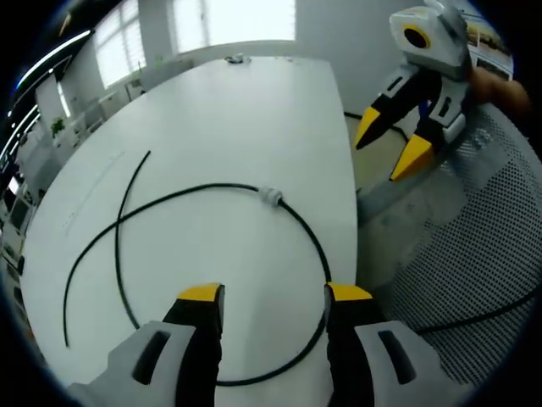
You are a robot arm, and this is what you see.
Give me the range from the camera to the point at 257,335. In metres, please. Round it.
About 0.15 metres

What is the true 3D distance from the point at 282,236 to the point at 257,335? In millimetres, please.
About 118 millimetres

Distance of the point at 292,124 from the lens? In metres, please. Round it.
About 0.38 metres

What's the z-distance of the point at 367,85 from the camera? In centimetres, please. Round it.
About 145 centimetres

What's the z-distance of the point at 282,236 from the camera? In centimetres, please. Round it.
About 21 centimetres

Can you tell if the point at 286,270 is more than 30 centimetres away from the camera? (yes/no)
No

